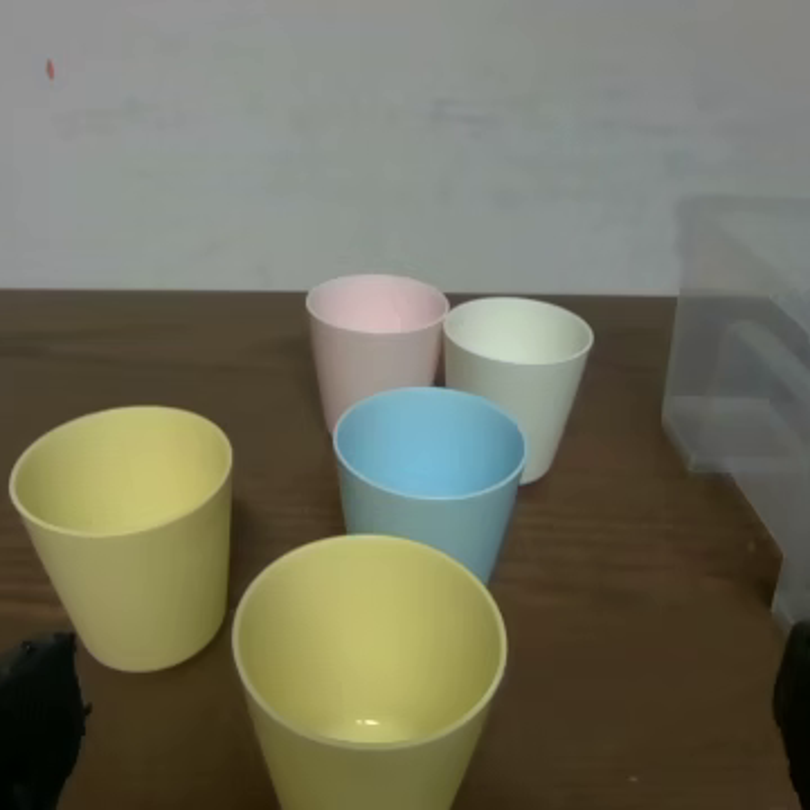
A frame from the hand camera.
Q1. After mirroring the image horizontally, which of the two has the larger x coordinate, the blue cup at x=433, y=448 or the yellow cup at x=122, y=475?
A: the blue cup
B: the yellow cup
A1. B

Q2. Interpolating halfway from the blue cup at x=433, y=448 toward the yellow cup at x=122, y=475, is the new point to the left or right of where you started?
A: left
B: right
A2. A

